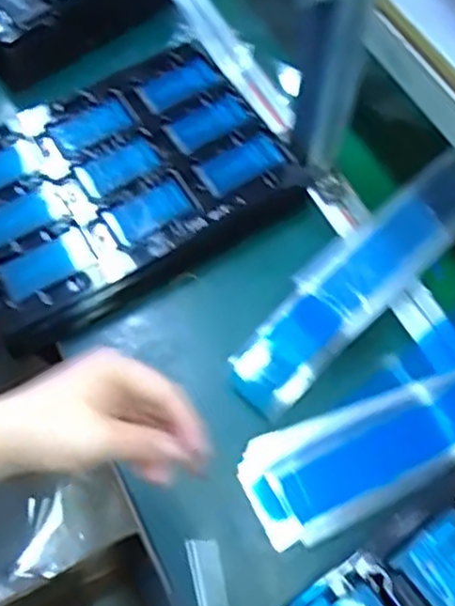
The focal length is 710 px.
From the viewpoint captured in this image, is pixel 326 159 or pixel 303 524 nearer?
pixel 303 524

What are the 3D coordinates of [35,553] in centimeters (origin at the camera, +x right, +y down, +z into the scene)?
(-30.7, 39.8, 115.4)

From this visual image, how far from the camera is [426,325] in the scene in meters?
0.67

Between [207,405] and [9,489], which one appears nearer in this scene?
[207,405]

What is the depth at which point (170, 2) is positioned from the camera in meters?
0.85

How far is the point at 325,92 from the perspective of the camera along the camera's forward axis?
62.5 centimetres

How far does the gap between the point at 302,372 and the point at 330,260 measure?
0.11 meters

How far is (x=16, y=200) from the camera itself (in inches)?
26.96

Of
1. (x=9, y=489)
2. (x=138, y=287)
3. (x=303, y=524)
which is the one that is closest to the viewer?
(x=303, y=524)

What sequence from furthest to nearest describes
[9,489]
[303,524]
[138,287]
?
[9,489], [138,287], [303,524]

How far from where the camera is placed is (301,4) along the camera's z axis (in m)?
0.50

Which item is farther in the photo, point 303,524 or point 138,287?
point 138,287

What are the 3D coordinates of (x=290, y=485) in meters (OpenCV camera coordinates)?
(0.053, 0.152, 0.614)

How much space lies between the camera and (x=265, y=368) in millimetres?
650

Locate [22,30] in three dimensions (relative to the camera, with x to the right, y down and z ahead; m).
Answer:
(-0.227, -0.302, 0.757)

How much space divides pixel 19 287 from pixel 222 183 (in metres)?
0.22

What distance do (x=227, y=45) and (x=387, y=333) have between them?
0.40 m

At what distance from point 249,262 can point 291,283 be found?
6.2 cm

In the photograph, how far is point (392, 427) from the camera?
24.94 inches

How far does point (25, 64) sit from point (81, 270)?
0.960ft

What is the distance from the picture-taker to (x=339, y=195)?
0.74 metres

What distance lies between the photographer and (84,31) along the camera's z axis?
81.0 cm

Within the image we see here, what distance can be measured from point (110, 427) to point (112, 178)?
1.133ft
